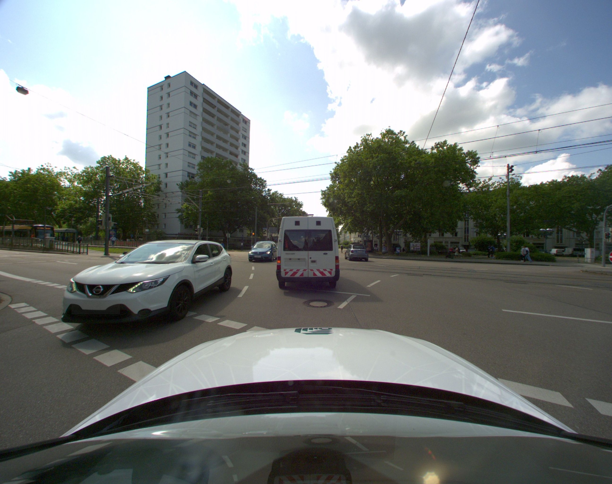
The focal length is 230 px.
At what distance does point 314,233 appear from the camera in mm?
9475

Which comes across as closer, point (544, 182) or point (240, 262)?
point (240, 262)

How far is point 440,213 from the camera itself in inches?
1145

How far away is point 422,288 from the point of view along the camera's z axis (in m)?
7.68

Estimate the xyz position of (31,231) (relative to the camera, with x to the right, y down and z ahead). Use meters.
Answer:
(-41.38, -1.35, 33.92)

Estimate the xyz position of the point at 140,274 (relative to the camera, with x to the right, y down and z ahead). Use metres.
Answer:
(-3.14, 0.62, 4.22)

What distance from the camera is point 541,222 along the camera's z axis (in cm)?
5254

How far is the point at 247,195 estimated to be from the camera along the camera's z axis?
5032 centimetres

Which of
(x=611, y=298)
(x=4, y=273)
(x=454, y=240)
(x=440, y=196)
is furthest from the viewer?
(x=454, y=240)

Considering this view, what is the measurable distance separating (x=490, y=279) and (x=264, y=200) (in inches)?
1993

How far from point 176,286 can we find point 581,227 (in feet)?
263

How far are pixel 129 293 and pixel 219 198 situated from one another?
157 ft

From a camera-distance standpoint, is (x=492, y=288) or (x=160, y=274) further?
(x=492, y=288)

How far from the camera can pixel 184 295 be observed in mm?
4685

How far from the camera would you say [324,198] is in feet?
116

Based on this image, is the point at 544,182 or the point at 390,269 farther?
the point at 544,182

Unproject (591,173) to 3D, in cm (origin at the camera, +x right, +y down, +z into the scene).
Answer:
(5433, -1284, 4425)

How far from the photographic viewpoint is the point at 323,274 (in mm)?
6871

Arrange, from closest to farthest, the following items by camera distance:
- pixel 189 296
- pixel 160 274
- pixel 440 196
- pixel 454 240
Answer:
pixel 160 274 < pixel 189 296 < pixel 440 196 < pixel 454 240

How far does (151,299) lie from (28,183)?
7941 cm

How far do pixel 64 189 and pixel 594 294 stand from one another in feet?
292

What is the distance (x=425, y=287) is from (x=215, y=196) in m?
47.6

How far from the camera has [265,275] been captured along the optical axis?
33.2 ft
